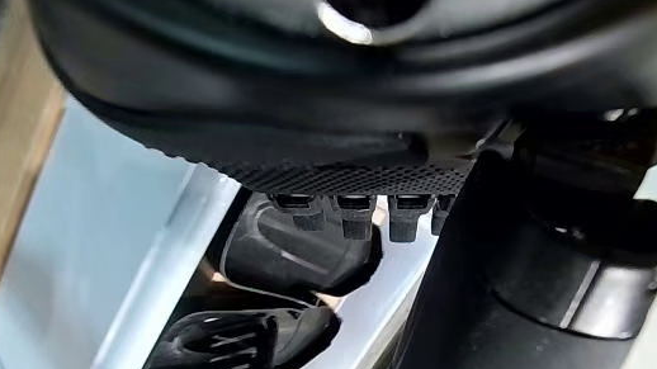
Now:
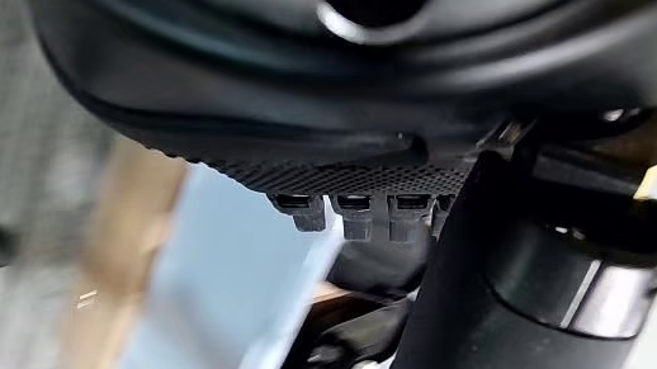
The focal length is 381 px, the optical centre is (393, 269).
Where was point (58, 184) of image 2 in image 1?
out of view
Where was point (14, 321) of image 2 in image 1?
out of view
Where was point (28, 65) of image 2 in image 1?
out of view
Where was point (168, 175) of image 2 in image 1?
[46, 111]
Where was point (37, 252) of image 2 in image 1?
out of view
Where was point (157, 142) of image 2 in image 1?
on the gripper
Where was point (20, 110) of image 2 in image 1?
out of view
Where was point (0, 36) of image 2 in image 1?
out of view
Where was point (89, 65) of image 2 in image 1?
on the gripper
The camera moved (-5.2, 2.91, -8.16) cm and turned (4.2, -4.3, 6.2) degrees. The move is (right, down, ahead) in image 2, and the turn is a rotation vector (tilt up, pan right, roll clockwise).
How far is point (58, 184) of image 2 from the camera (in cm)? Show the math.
Same point in image 1: out of view, so can't triangulate
Depth by eye ~ 54.0 cm
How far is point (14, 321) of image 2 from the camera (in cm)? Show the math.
Same point in image 1: out of view, so can't triangulate
Depth by eye ~ 57.4 cm
